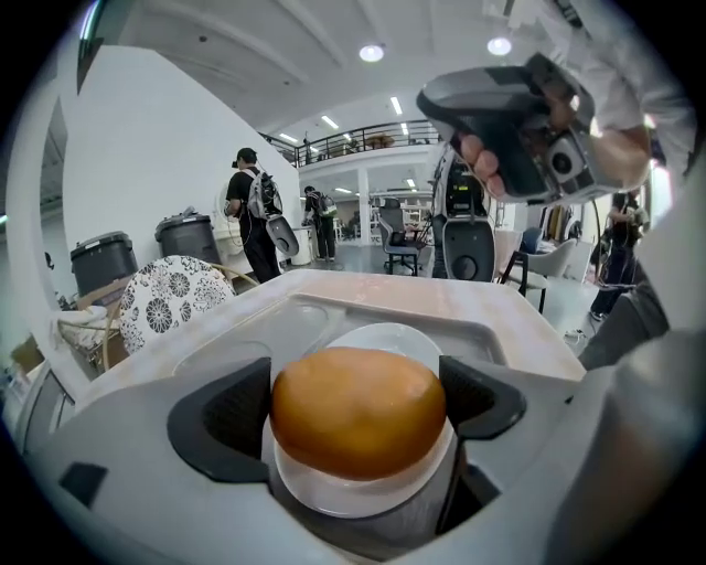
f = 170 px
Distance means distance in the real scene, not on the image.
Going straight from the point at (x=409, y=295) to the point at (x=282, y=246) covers 1.5 m.
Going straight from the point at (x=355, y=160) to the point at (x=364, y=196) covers 1.1 m.
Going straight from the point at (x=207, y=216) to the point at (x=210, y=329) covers 1.7 m.
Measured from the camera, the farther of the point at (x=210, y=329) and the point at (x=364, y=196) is the point at (x=364, y=196).
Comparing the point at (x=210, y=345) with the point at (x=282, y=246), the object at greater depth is the point at (x=282, y=246).
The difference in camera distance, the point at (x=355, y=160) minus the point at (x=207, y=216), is 2.9 m.
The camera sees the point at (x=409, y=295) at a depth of 0.3 m.
